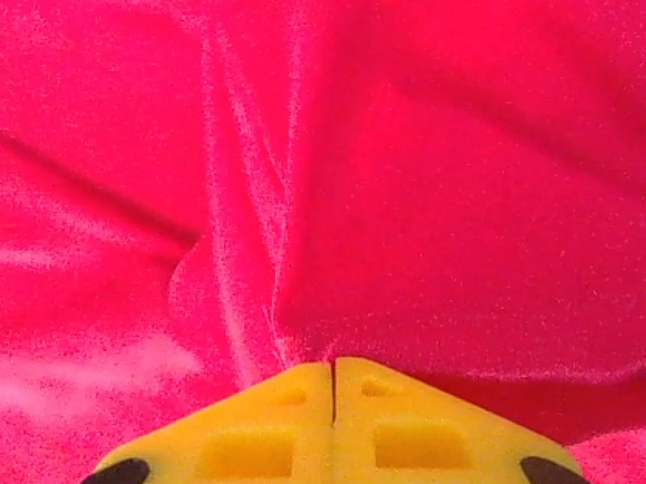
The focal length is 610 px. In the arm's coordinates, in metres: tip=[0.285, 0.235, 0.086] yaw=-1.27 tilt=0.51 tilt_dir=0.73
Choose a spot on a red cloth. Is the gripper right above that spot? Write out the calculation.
Red cloth: at (223, 90)
Spot straight below the gripper: (374, 329)
Gap right in the picture ≈ -0.040 m
Gap up in the picture ≈ 0.056 m
Picture right, in the arm's axes = (cos(yaw), sin(yaw)) = (cos(-1.27), sin(-1.27)) = (0.296, -0.955)
Picture up, in the arm's axes = (-sin(yaw), cos(yaw)) = (0.955, 0.296)
Move = gap right * picture right + gap up * picture up = -0.040 * (0.296, -0.955) + 0.056 * (0.955, 0.296) = (0.042, 0.055) m
Target = tip + move = (0.285, 0.235) + (0.042, 0.055) = (0.327, 0.290) m
Length of the move = sqrt(0.042^2 + 0.055^2) = 0.069 m
Lined up (within 0.02 m)? 0.069 >= 0.02, so no
